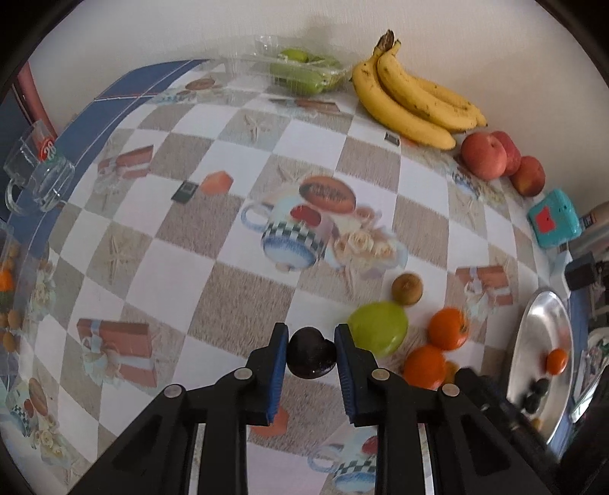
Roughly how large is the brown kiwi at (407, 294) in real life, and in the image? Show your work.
Actual size ≈ 2.6 cm
Endpoints: (407, 272), (407, 307)
Size in pixels = 307 - 272 = 35 px
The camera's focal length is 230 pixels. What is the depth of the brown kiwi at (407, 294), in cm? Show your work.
Depth = focal length · actual size / size in pixels = 230 · 2.6 / 35 = 17.1 cm
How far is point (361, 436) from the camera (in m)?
0.142
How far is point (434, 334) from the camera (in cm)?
16.0
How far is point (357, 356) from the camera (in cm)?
9.3
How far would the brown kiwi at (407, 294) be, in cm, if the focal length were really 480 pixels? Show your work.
Depth = focal length · actual size / size in pixels = 480 · 2.6 / 35 = 35.7 cm
